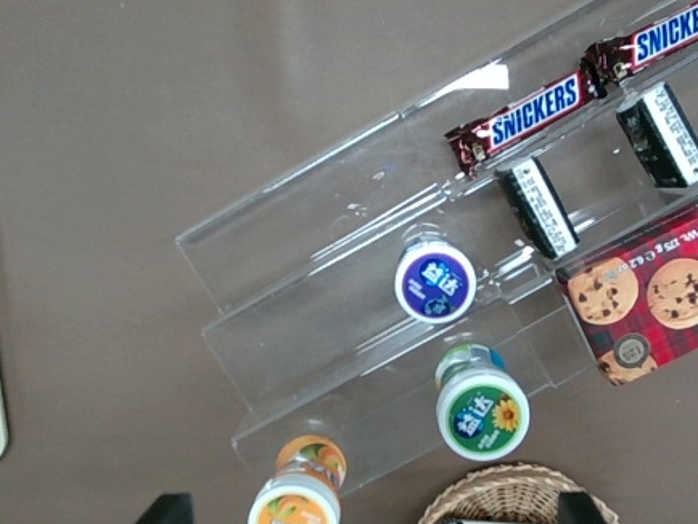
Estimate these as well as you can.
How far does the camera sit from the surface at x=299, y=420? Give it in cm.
53 cm.
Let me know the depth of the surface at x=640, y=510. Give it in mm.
Its depth is about 591 mm.
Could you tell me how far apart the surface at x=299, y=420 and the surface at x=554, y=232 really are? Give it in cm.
About 25 cm.
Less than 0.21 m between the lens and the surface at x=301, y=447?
no
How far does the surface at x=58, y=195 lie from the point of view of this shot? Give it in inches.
Close to 24 in.
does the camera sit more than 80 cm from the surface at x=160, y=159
no
